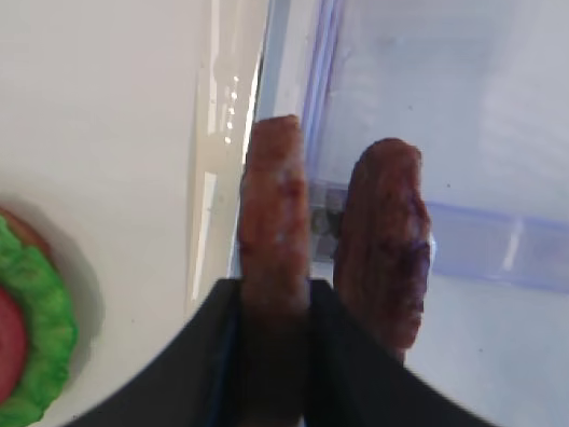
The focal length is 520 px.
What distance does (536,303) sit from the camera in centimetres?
26.1

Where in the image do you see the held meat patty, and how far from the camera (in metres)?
(272, 224), 0.103 metres

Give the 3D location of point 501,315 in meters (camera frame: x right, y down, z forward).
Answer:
(0.106, 0.050, 0.262)

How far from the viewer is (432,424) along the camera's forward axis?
65 millimetres

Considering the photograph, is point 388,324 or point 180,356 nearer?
point 180,356

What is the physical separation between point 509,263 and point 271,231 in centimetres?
18.9

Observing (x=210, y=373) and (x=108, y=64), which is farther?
(x=108, y=64)

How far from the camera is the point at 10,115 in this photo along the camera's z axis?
0.228 metres

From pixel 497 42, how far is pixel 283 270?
0.176m

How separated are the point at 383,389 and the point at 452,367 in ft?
0.697

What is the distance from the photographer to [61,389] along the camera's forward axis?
244mm

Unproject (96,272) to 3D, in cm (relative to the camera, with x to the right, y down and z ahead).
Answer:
(-8.9, 2.8, 25.0)

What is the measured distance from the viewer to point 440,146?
0.784 feet

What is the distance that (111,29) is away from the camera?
220mm

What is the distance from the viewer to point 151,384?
0.248 feet

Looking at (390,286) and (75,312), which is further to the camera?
(75,312)

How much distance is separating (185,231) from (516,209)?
0.505 feet

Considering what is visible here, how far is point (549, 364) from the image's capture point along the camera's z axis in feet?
0.884
